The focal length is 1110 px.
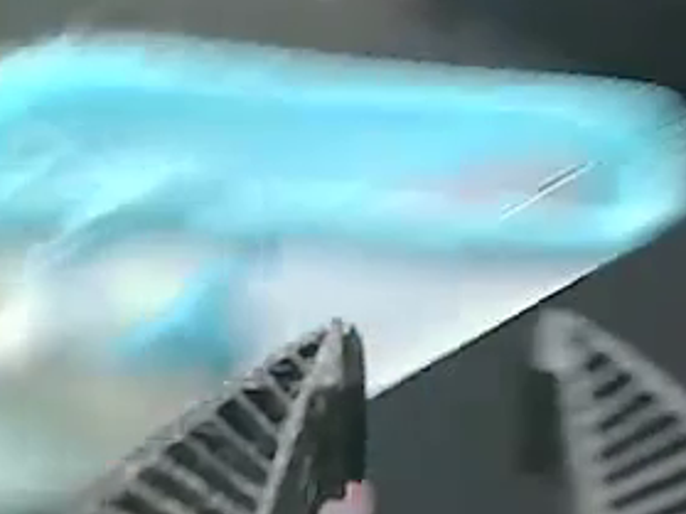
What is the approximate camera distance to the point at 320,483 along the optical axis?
11.9 cm

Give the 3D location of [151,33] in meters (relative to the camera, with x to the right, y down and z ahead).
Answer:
(-0.102, -0.120, 0.600)

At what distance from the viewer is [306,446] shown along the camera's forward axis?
0.116 m

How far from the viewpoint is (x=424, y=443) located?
1.193ft

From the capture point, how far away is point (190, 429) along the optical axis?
0.373 feet

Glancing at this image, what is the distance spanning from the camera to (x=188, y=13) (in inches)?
24.45

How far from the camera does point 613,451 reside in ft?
0.349

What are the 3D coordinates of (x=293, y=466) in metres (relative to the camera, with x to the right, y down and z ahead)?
(-0.005, 0.020, 0.112)

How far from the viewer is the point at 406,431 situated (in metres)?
0.368

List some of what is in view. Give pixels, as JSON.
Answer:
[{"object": "pouch", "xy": [288, 153]}]

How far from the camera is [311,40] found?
0.595m
